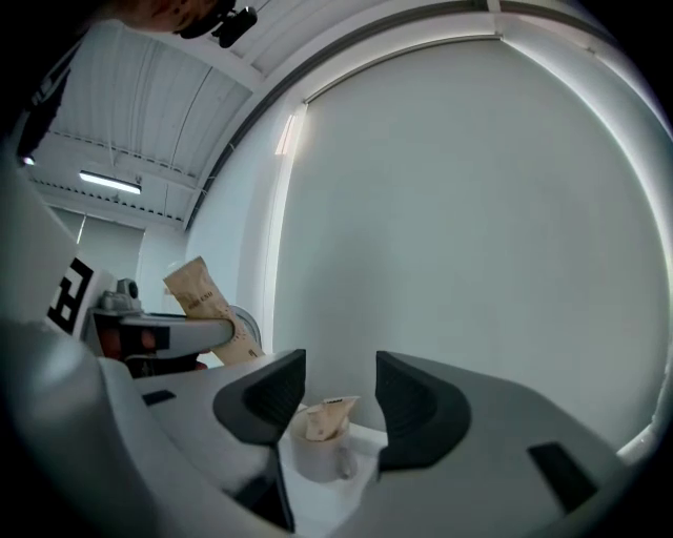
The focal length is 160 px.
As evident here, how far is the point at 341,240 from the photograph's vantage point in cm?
46.7

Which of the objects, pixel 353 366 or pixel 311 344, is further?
pixel 311 344

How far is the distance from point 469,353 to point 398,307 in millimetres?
184

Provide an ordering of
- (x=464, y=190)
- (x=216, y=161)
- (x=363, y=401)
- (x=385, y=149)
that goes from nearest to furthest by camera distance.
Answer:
(x=464, y=190) → (x=363, y=401) → (x=385, y=149) → (x=216, y=161)

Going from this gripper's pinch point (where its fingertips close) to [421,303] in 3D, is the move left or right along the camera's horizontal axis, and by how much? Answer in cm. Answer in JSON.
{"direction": "right", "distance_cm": 19.0}

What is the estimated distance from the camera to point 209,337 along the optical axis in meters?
0.112

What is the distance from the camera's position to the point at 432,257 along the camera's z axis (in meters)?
0.323

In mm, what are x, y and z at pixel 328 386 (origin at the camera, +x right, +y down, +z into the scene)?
(-26, 339, 400)

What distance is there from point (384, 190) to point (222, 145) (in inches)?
79.53

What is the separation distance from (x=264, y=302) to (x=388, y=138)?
2.425ft

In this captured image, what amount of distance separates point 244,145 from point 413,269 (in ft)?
5.754

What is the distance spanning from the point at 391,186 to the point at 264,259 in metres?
0.515

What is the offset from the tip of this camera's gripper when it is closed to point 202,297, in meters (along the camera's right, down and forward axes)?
(-0.136, -0.023, 0.030)

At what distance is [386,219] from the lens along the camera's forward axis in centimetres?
39.9

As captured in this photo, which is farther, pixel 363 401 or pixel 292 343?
pixel 292 343

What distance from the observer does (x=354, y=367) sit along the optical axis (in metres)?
0.371

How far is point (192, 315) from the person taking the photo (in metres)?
0.132

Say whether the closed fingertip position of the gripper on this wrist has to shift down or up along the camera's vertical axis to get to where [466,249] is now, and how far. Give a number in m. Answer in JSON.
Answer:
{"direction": "up", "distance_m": 0.096}

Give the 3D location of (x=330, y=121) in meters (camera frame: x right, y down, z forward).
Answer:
(-0.036, -0.770, 0.647)

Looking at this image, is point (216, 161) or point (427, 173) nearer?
point (427, 173)

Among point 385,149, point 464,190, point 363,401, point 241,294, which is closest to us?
point 464,190

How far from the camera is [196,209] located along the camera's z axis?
2273mm

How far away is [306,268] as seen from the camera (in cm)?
52.3

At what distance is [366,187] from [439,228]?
24.8 cm

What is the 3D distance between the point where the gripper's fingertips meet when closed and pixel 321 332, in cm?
36.7

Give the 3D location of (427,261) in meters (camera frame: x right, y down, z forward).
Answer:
(0.201, -0.019, 0.328)

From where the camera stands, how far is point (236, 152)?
127.8 cm
